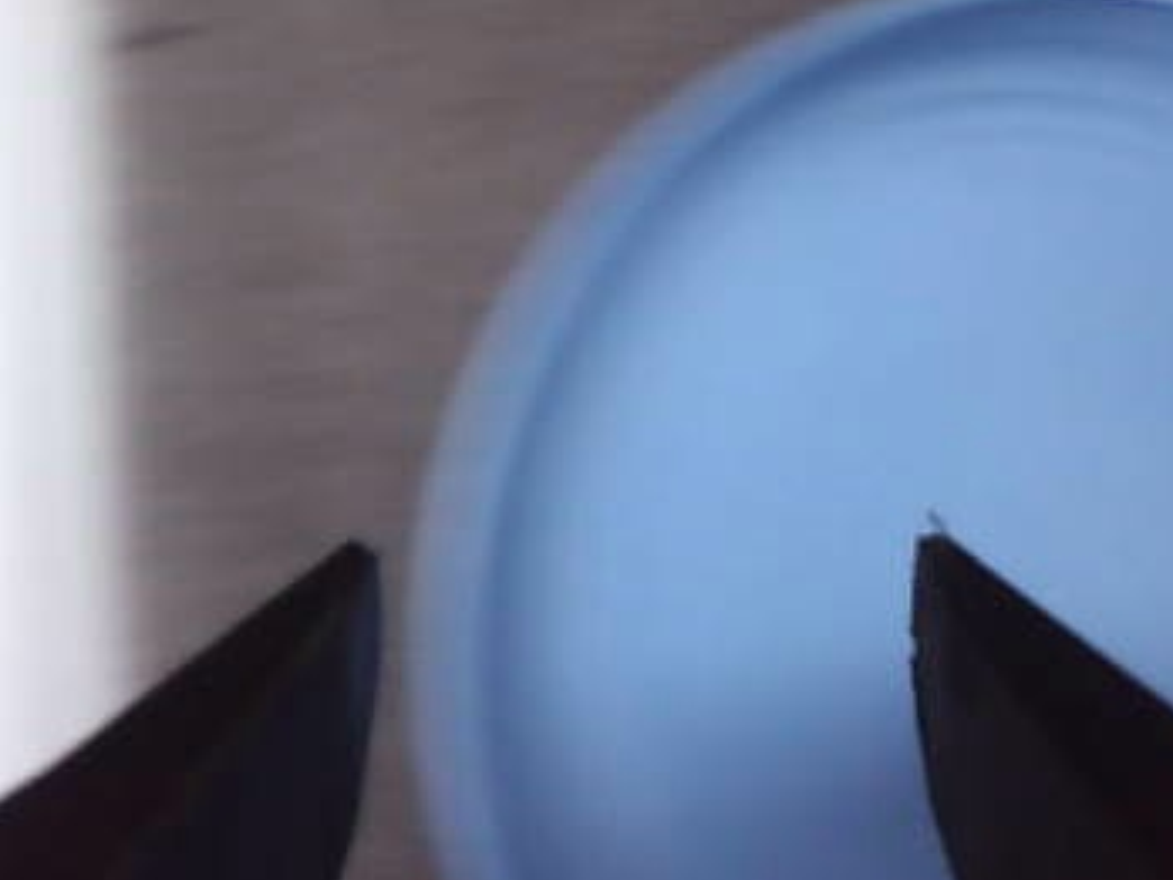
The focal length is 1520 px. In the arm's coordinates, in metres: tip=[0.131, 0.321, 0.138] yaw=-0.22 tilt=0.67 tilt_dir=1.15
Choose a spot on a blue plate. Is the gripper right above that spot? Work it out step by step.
Blue plate: pixel (1100, 274)
Spot straight below the gripper: (529, 626)
Offset right in the picture ≈ 0.095 m
Offset up in the picture ≈ 0.059 m
Picture right, in the arm's axes = (cos(yaw), sin(yaw)) = (cos(-0.22), sin(-0.22)) = (0.976, -0.218)
Picture up, in the arm's axes = (-sin(yaw), cos(yaw)) = (0.218, 0.976)
Move = offset right × picture right + offset up × picture up = 0.095 × (0.976, -0.218) + 0.059 × (0.218, 0.976) = (0.106, 0.037) m
New position = tip + move = (0.131, 0.321) + (0.106, 0.037) = (0.237, 0.358) m
Length of the move = √(0.106² + 0.037²) = 0.112 m
Lined up (within 0.02 m)? 0.112 ≥ 0.02, so no
